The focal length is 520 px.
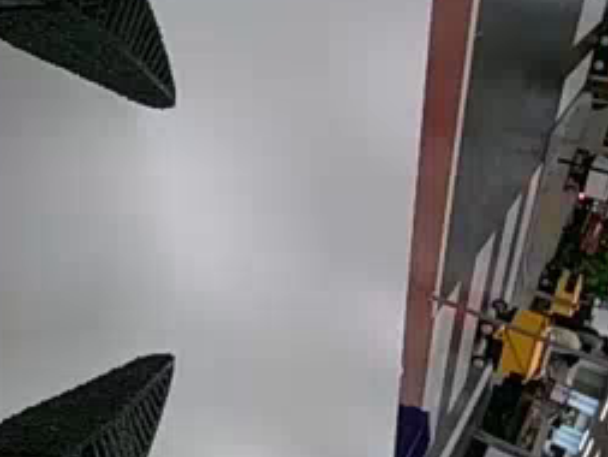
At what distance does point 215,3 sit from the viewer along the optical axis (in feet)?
0.892

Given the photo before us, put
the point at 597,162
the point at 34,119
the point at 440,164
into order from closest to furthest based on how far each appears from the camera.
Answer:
the point at 34,119 → the point at 440,164 → the point at 597,162

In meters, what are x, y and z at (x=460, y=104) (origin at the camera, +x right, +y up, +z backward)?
(0.929, 0.735, -2.990)

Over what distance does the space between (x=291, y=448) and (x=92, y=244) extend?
337 millimetres

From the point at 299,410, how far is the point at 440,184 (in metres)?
2.829

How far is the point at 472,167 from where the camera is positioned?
3.513 metres

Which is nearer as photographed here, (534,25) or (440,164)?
(440,164)

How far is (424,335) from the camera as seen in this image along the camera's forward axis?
3768 mm

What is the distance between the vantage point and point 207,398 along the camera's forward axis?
369 millimetres

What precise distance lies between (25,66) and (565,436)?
29.096ft

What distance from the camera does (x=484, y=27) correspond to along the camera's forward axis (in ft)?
9.685

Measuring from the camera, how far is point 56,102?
8.85 inches

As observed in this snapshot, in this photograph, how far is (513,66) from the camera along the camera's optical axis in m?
3.641

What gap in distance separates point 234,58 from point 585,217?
29.114 feet

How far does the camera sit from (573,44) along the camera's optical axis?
5.197 metres

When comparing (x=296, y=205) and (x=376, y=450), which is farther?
(x=376, y=450)

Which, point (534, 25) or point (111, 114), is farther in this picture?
point (534, 25)

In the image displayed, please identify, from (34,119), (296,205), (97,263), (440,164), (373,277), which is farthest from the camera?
(440,164)

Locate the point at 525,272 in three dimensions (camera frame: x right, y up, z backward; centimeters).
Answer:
(288.4, -58.1, -645.1)

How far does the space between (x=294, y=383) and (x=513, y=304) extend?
6.395m

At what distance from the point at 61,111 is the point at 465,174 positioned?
11.271 ft

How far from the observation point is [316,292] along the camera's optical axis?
45.5cm

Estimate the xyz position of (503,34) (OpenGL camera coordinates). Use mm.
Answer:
(1304, 1268, -3249)
